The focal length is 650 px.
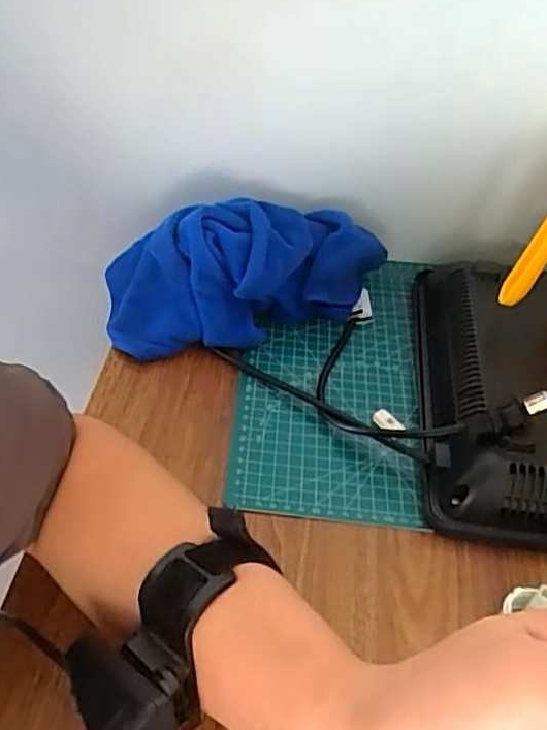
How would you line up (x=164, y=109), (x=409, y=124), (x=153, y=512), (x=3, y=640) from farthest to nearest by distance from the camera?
(x=164, y=109) → (x=409, y=124) → (x=3, y=640) → (x=153, y=512)

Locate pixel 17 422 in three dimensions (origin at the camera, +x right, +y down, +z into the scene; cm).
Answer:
(-12.4, 2.8, 30.8)

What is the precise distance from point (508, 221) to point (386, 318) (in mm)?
143

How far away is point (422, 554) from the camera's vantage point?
437mm

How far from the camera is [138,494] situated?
0.32 meters

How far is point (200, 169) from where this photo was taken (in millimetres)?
622

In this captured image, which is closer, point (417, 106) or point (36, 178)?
point (417, 106)

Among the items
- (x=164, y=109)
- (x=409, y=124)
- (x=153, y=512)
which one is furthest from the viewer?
(x=164, y=109)

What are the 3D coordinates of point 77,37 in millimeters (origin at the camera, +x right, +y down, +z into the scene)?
(-158, -264, 513)

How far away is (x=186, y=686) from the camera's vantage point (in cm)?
26.5

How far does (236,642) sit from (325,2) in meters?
0.30

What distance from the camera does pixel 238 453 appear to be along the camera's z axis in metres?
0.48

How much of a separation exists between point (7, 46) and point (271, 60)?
0.28 metres

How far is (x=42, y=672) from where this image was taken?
14.14 inches

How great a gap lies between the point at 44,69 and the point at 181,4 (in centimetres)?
21.1

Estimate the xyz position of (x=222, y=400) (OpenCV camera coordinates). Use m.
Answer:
(-0.041, 0.028, 0.512)

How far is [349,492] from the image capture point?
46.3 cm

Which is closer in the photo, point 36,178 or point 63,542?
point 63,542

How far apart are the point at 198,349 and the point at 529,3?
329mm

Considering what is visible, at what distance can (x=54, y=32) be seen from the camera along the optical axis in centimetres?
51.7

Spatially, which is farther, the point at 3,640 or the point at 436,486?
the point at 436,486

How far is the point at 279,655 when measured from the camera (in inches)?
9.25

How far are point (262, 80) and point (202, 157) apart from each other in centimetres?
15.7
